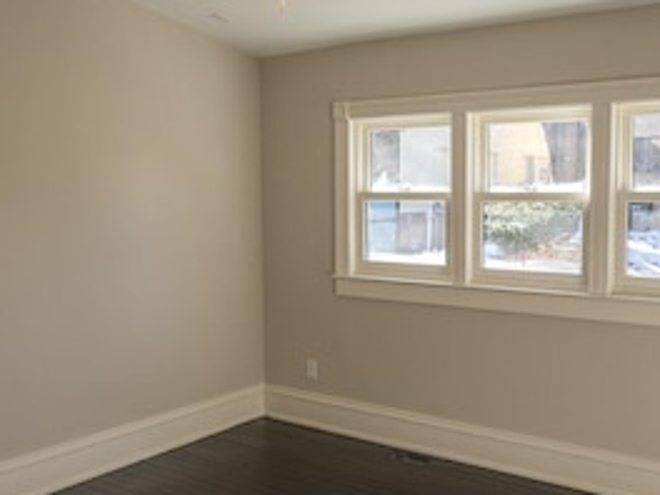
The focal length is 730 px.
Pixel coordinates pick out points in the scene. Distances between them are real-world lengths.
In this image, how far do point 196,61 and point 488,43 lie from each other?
1.82m

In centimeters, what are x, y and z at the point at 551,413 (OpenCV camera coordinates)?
(120, 90, 384)

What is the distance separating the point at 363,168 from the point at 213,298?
4.25 ft

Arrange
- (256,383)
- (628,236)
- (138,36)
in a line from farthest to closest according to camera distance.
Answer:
(256,383) > (138,36) > (628,236)

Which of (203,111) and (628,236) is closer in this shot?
(628,236)

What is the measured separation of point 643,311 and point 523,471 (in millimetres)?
1124

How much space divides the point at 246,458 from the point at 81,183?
1828 millimetres

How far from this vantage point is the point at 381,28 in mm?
4209

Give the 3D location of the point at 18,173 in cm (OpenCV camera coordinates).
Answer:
(-156, -37, 378)

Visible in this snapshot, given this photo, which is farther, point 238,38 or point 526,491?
point 238,38

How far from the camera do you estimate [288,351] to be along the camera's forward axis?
503 cm

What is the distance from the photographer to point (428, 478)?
3.95 metres

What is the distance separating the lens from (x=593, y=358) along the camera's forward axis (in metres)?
3.68

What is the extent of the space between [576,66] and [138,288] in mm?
2747

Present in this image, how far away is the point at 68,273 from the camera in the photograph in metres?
4.02

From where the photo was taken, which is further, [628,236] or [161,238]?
[161,238]

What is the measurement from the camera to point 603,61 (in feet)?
11.7

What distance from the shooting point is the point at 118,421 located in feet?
14.0

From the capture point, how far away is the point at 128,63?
424cm

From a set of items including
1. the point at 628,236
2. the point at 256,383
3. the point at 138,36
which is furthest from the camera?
the point at 256,383

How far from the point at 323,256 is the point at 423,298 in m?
0.80

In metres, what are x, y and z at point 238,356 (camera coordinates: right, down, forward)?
(-0.61, 0.74, 5.00)

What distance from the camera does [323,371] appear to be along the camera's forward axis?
4837 mm
